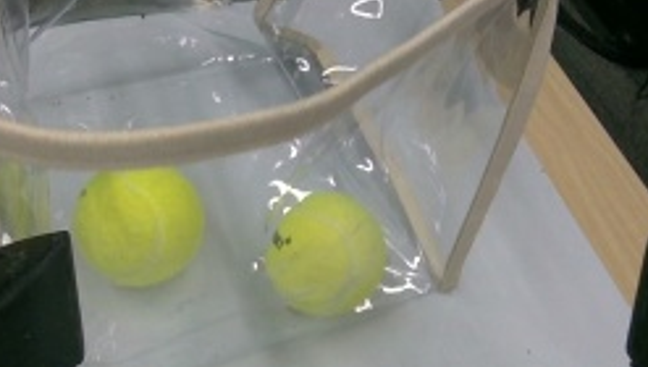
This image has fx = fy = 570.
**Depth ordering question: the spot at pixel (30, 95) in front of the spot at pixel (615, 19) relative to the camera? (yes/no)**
Yes.

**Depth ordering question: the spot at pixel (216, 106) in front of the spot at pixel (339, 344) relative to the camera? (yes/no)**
No.

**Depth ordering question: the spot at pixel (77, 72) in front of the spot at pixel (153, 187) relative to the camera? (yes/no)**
No.

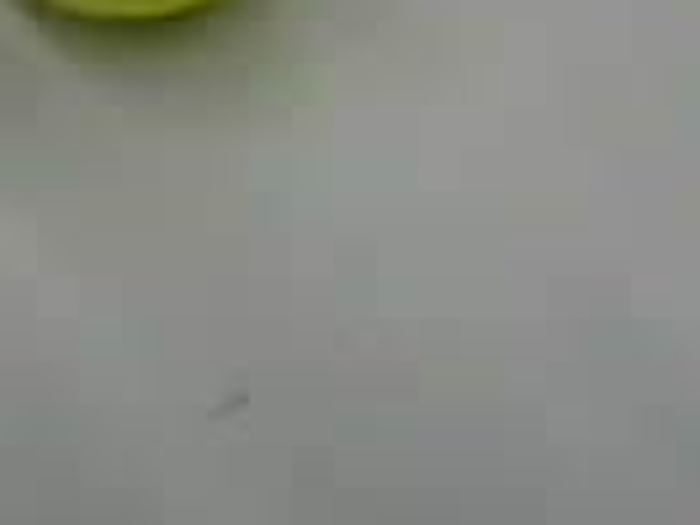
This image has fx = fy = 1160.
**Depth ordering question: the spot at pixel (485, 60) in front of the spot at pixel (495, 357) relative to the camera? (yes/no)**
No.

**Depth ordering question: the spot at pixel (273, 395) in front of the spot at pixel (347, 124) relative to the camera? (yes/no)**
Yes.

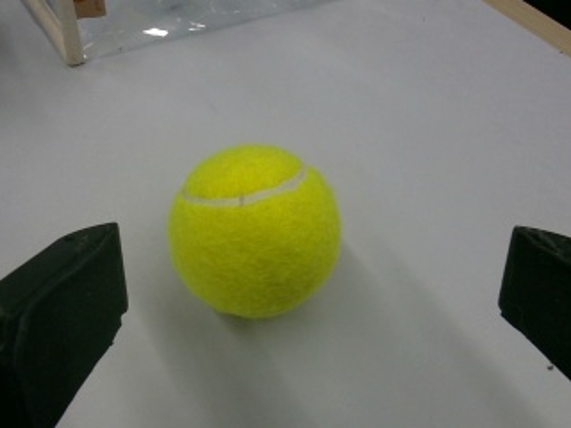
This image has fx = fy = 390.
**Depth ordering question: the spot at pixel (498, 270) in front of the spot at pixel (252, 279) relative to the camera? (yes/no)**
No.

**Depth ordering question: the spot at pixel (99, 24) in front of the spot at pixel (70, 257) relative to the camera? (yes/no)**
No.

